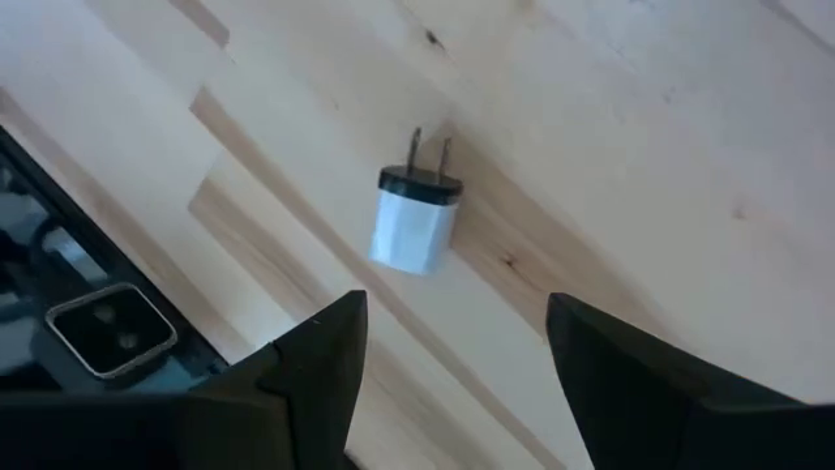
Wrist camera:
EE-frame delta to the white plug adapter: Left by 10mm; up by 18mm; forward by 49mm
